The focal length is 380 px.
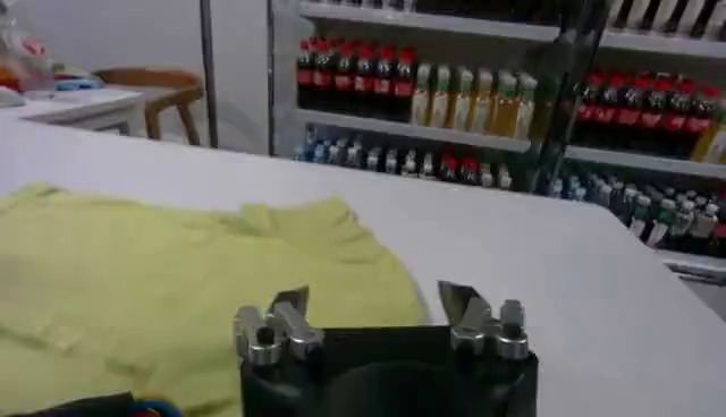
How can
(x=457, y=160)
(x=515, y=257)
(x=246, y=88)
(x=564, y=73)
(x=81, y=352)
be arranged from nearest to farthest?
1. (x=81, y=352)
2. (x=515, y=257)
3. (x=564, y=73)
4. (x=457, y=160)
5. (x=246, y=88)

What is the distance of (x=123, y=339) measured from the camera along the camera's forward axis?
300 millimetres

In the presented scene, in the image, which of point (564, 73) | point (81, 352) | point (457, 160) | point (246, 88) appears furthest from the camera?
point (246, 88)

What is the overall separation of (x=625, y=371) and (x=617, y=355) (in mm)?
18

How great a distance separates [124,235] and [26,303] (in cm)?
12.3

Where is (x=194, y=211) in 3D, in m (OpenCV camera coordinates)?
(-0.232, -0.006, 0.502)

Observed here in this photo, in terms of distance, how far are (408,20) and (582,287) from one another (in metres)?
1.08

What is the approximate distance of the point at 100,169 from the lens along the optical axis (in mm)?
596

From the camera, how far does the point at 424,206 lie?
58.6cm

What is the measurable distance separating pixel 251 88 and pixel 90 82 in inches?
36.83

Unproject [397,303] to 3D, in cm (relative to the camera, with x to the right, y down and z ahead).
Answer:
(3.0, 8.6, 37.0)

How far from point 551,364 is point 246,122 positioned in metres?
2.04

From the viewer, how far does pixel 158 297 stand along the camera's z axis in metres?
0.35

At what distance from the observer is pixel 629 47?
114.8 cm

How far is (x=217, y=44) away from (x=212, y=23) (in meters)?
0.10

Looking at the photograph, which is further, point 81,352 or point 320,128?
point 320,128

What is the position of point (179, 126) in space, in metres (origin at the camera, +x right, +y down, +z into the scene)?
(-1.064, -0.505, 2.119)

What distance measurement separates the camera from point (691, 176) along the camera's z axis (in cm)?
145.8

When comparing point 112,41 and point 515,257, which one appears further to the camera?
point 112,41

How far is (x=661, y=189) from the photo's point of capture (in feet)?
4.68

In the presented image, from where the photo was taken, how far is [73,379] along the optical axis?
0.875 feet

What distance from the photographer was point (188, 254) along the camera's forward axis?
16.33 inches

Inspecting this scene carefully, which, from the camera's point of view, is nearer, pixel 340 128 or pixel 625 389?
pixel 625 389
